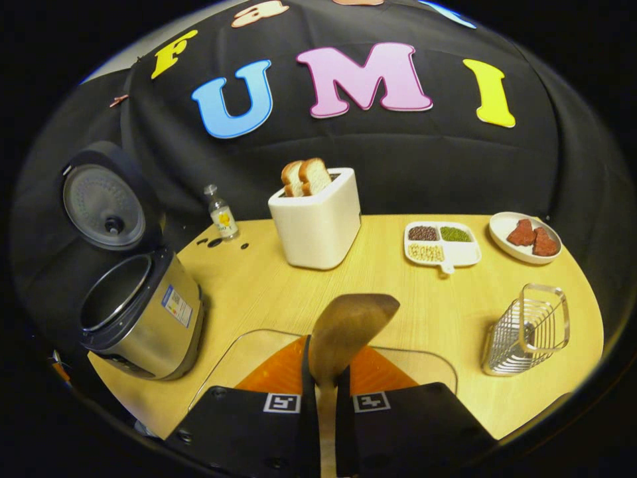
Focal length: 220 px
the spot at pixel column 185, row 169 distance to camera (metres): 0.662
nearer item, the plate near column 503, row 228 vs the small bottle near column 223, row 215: plate
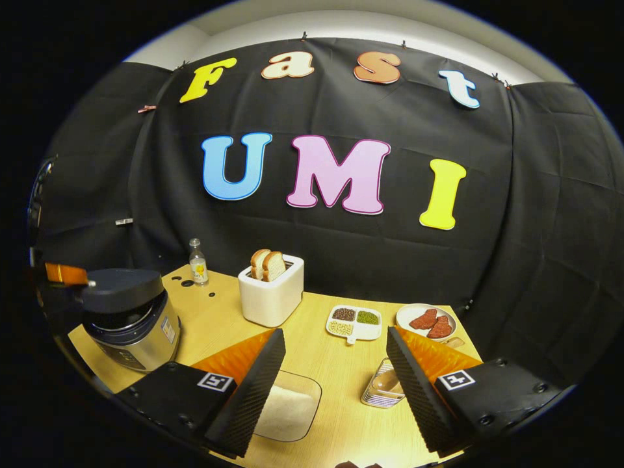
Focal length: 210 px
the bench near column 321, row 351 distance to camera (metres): 0.431
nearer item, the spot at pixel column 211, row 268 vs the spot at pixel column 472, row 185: spot at pixel column 472, row 185
